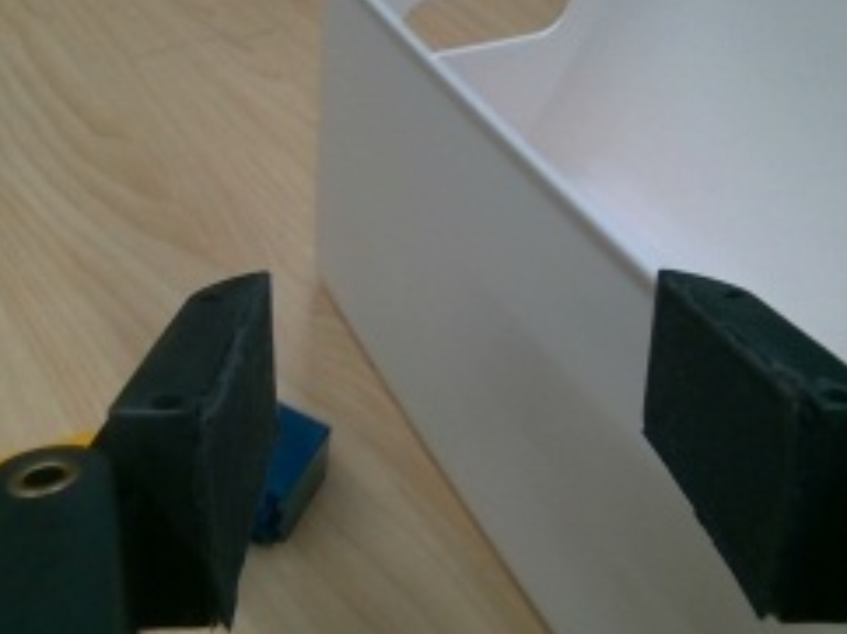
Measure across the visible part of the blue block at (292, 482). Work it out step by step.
True span ≈ 4.0 cm
Opposite edges: (281, 542), (306, 415)
Span in pixels = √((306 - 281)² + (542 - 415)²) = 129 px
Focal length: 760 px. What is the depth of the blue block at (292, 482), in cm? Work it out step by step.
Distance from the camera = focal length · true span / span in pixels = 760 · 4.0 / 129 = 23.6 cm
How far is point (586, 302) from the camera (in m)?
0.156
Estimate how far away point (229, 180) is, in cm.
36.5
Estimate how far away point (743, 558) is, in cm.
7.9
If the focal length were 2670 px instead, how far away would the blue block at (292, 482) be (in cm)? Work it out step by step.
Distance from the camera = focal length · true span / span in pixels = 2670 · 4.0 / 129 = 82.8 cm
